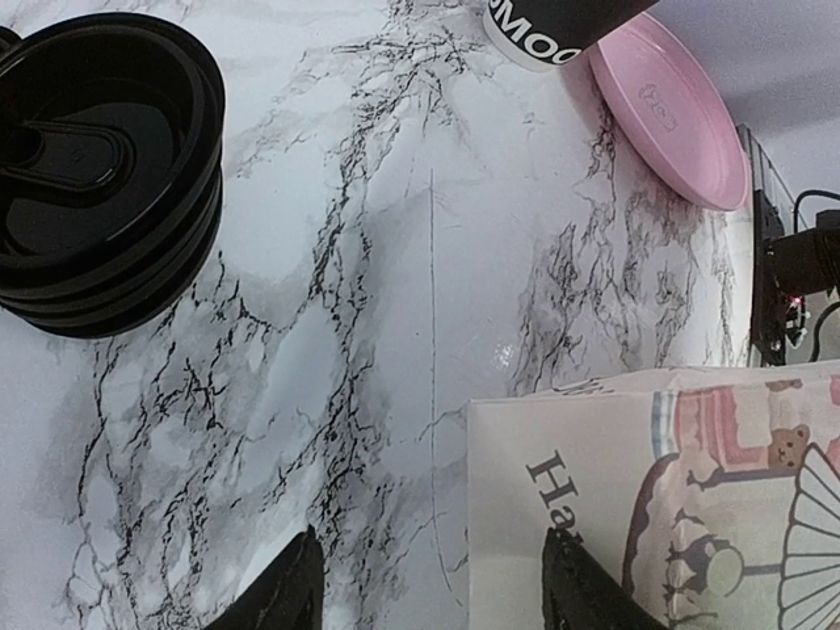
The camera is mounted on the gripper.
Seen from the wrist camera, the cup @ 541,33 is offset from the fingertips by 6.3 centimetres right.
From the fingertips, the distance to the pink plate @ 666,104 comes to 38.2 centimetres.
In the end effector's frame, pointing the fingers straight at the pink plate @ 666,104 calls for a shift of 20.2 centimetres right and 12.9 centimetres up.
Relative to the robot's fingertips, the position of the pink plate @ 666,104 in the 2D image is higher.
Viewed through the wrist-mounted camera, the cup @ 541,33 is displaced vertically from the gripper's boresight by 15.0 centimetres up.
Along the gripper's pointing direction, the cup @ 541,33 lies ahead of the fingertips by 19.9 centimetres.
